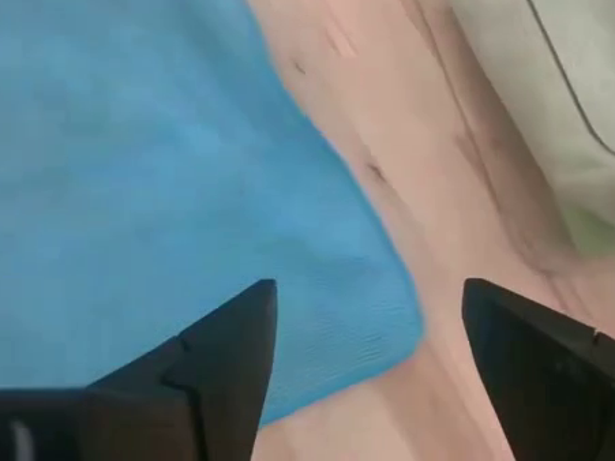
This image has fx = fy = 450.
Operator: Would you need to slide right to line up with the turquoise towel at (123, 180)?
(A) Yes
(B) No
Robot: (B) No
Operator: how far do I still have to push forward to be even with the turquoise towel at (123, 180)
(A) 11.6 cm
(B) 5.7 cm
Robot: (A) 11.6 cm
